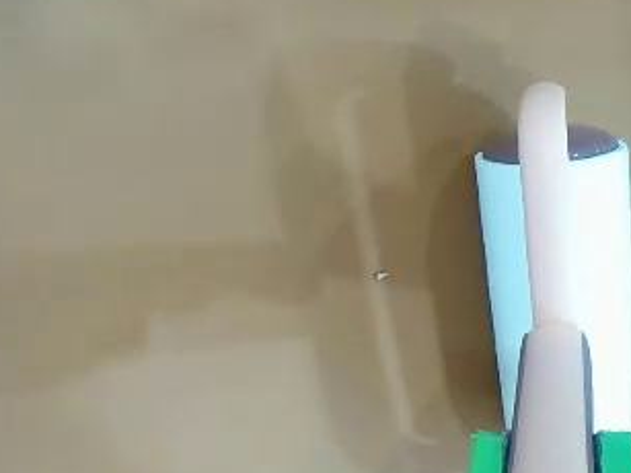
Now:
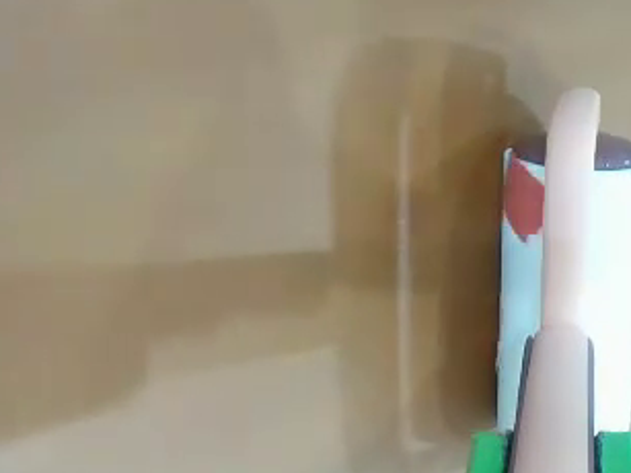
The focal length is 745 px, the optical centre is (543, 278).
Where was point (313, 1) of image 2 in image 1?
out of view
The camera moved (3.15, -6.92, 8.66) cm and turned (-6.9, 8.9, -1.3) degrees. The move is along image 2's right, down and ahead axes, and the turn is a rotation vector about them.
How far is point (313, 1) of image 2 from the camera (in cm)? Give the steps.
Match in image 1: out of view, so can't triangulate
Depth by eye ≈ 15.1 cm
